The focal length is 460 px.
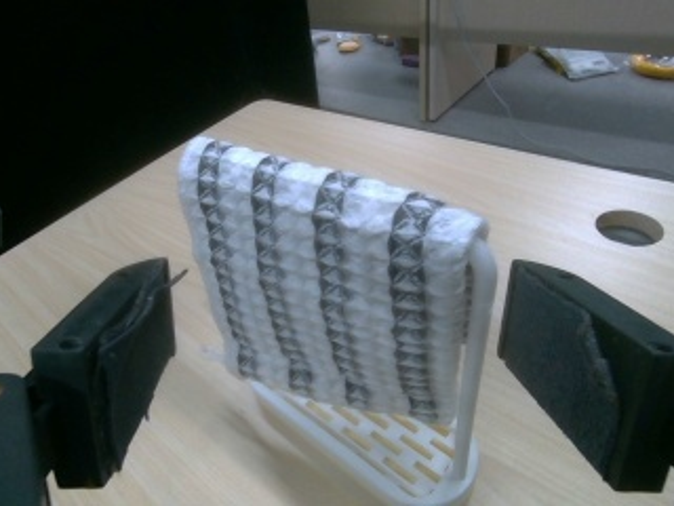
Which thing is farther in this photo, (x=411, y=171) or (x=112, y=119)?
(x=112, y=119)

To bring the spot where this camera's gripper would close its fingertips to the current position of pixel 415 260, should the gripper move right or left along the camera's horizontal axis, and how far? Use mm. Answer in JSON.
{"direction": "right", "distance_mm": 28}

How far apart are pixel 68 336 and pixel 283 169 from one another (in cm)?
13.1

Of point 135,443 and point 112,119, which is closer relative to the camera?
point 135,443

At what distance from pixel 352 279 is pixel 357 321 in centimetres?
2.2

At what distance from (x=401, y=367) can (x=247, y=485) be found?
15.0 centimetres

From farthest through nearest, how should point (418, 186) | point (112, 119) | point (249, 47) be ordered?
point (249, 47) > point (112, 119) > point (418, 186)

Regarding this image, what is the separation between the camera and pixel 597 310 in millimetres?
79

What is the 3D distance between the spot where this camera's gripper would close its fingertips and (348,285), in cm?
7.1

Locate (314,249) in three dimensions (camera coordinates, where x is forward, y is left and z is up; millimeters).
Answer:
(182, 9, 1)

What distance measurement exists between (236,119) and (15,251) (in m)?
0.354

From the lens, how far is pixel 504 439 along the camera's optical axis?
0.956 feet

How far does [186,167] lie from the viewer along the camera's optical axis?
0.209 m

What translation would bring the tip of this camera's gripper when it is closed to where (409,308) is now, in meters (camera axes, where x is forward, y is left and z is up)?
(0.058, -0.028, -0.014)

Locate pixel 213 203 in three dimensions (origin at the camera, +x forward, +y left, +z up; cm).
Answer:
(20.8, 5.7, 2.3)

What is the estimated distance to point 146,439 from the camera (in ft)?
1.028

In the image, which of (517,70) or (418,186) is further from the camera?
(517,70)

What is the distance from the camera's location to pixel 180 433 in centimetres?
31.5

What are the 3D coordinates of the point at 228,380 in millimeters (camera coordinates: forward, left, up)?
(344, 83, -98)

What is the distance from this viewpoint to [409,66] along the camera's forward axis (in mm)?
2259

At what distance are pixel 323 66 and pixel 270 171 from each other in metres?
2.433

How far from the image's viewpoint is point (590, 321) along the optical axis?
79 mm

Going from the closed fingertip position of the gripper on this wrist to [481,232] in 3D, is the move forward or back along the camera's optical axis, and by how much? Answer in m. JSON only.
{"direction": "forward", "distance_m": 0.039}

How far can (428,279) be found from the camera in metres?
0.159

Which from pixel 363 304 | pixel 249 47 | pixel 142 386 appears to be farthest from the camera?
pixel 249 47

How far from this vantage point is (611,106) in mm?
1748

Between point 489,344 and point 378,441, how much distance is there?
11.4 centimetres
